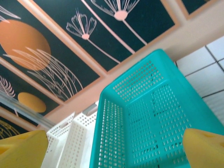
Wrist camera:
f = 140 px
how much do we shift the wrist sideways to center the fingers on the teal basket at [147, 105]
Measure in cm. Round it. 11 centimeters right.
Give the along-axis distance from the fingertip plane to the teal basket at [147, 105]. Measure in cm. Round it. Around 31 centimeters.
